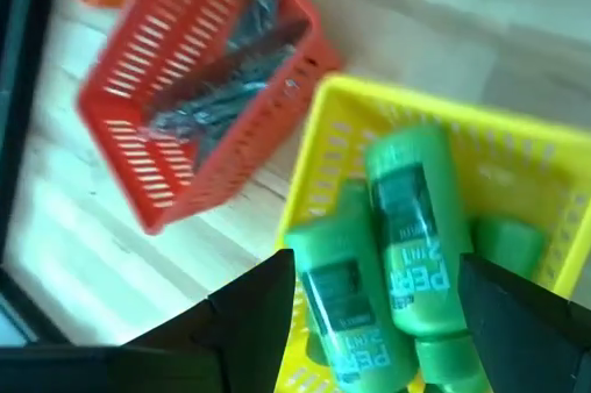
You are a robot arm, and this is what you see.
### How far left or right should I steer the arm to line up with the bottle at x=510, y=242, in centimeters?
right: 5.5 centimeters

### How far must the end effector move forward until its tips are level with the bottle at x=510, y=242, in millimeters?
44 millimeters

